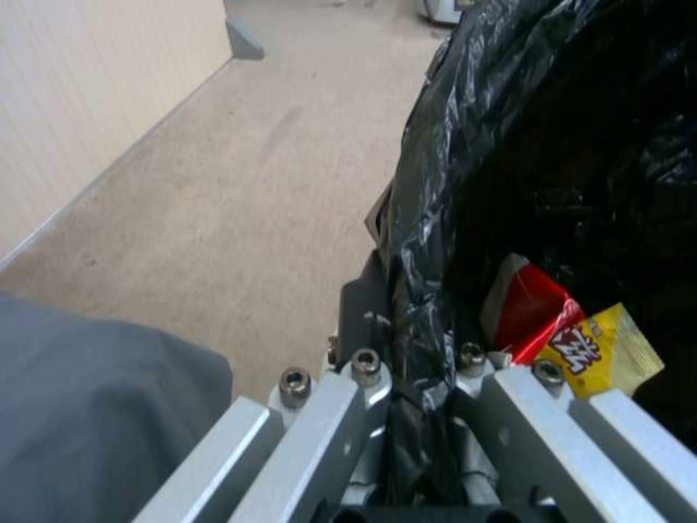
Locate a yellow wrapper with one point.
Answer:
[599, 352]

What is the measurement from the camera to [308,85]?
1.207 meters

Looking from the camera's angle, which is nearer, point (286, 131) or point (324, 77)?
point (286, 131)

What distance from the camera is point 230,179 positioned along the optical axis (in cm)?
92.1

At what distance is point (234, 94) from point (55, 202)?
59.0cm

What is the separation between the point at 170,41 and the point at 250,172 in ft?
1.740

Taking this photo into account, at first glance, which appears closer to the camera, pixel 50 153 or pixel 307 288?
pixel 307 288

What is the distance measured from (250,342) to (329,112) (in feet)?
2.149

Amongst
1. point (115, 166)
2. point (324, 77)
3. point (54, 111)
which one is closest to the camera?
point (54, 111)

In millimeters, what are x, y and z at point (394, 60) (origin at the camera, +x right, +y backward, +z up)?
(167, -1241, 538)

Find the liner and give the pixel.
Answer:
[443, 174]

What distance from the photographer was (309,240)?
0.742 meters

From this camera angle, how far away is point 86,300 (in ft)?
2.373

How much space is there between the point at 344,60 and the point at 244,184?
2.046 ft

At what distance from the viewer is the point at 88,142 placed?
0.964 m

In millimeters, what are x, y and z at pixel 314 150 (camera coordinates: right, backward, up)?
(-89, -953, 229)

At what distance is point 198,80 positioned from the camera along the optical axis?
1.271 meters

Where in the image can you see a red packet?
(531, 309)

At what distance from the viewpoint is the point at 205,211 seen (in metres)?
0.851

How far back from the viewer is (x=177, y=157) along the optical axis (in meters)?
1.028
